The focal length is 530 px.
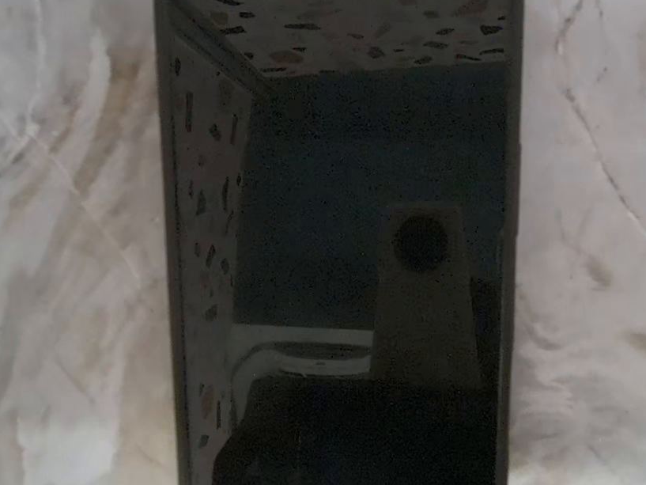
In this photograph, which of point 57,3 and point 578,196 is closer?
point 578,196

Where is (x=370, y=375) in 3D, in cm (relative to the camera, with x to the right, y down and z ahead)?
(1.1, 2.8, 11.6)

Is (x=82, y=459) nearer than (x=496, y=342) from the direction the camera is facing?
No

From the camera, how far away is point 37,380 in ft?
0.444

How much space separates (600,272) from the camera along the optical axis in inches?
4.40

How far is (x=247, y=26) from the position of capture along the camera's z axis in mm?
117

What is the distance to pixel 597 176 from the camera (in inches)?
4.43

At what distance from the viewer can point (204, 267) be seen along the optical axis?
4.65 inches

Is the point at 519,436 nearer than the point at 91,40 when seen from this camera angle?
Yes

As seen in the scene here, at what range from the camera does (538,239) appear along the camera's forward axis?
114mm

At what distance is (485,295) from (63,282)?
10.0cm

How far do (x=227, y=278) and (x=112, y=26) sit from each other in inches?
2.35

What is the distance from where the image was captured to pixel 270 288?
0.120 m

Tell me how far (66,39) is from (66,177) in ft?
0.095

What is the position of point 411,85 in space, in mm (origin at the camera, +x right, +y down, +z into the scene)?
(19, -30, 116)

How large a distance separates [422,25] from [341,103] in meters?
0.022

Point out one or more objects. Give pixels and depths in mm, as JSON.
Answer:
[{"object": "dark phone case", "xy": [340, 240], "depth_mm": 119}]

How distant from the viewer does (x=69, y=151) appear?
5.30 inches
